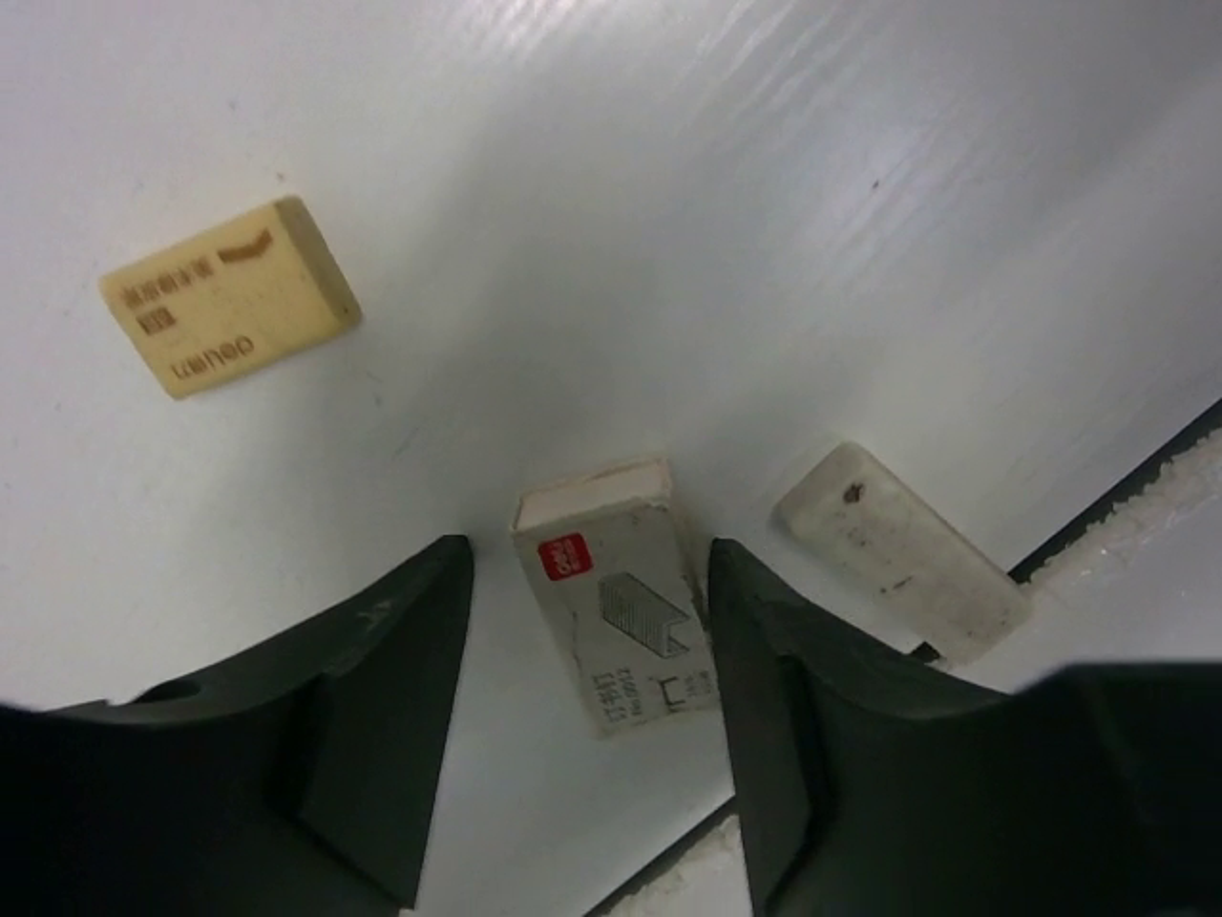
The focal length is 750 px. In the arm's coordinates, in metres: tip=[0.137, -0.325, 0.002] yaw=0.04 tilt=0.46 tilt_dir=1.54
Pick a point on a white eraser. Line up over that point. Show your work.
White eraser: pixel (898, 551)
Where the gripper would land: (586, 550)
Gap right in the image ≈ 0.060 m
Gap up in the image ≈ 0.003 m
Image right, in the arm's axes = (cos(yaw), sin(yaw)) = (cos(0.04), sin(0.04)) = (0.999, 0.040)
Image up, in the arm's axes = (-sin(yaw), cos(yaw)) = (-0.040, 0.999)
Move = gap right * image right + gap up * image up = 0.060 * (0.999, 0.040) + 0.003 * (-0.040, 0.999) = (0.060, 0.005) m
Goal = tip + move = (0.137, -0.325) + (0.060, 0.005) = (0.197, -0.320) m
Length of the move = sqrt(0.060^2 + 0.005^2) = 0.060 m
Lined up already (within 0.02 m)? 0.060 >= 0.02, so no
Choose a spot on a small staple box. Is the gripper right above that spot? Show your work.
Small staple box: pixel (615, 616)
Where the gripper would land: (586, 550)
Gap right in the image ≈ 0.005 m
Gap up in the image ≈ 0.000 m
Image right, in the arm's axes = (cos(yaw), sin(yaw)) = (cos(0.04), sin(0.04)) = (0.999, 0.040)
Image up, in the arm's axes = (-sin(yaw), cos(yaw)) = (-0.040, 0.999)
Move = gap right * image right + gap up * image up = 0.005 * (0.999, 0.040) + 0.000 * (-0.040, 0.999) = (0.005, 0.000) m
Goal = tip + move = (0.137, -0.325) + (0.005, 0.000) = (0.142, -0.325) m
Length of the move = sqrt(0.005^2 + 0.000^2) = 0.005 m
Lined up (within 0.02 m)? 0.005 < 0.02, so yes
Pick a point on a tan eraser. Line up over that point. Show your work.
Tan eraser: pixel (230, 297)
Where the gripper would land: (586, 550)
Gap right in the image ≈ -0.053 m
Gap up in the image ≈ 0.054 m
Image right, in the arm's axes = (cos(yaw), sin(yaw)) = (cos(0.04), sin(0.04)) = (0.999, 0.040)
Image up, in the arm's axes = (-sin(yaw), cos(yaw)) = (-0.040, 0.999)
Move = gap right * image right + gap up * image up = -0.053 * (0.999, 0.040) + 0.054 * (-0.040, 0.999) = (-0.055, 0.052) m
Goal = tip + move = (0.137, -0.325) + (-0.055, 0.052) = (0.082, -0.273) m
Length of the move = sqrt((-0.055)^2 + 0.052^2) = 0.076 m
Lined up already (within 0.02 m)? 0.076 >= 0.02, so no
